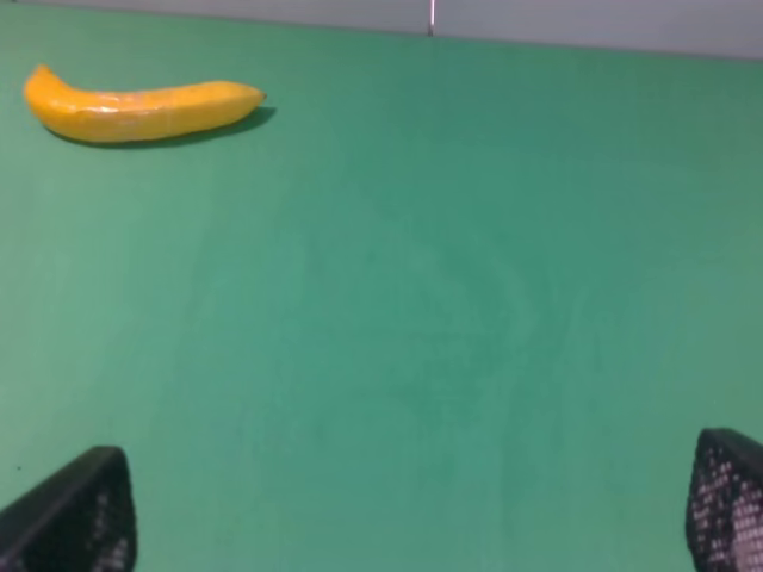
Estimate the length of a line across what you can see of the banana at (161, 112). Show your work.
Real span ≈ 16.2 cm
Edges: (26, 101), (241, 119)
Span in pixels = √((241 − 26)² + (119 − 101)²) = 216 px
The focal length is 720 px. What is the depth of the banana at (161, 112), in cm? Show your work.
Distance = focal length × real span ÷ span in pixels = 720 × 16.2 ÷ 216 = 54.0 cm
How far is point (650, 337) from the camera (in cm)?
43.2
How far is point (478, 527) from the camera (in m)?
0.357
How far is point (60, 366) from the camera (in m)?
0.426
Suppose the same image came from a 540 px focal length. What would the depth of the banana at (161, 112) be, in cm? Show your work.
Distance = focal length × real span ÷ span in pixels = 540 × 16.2 ÷ 216 = 40.5 cm
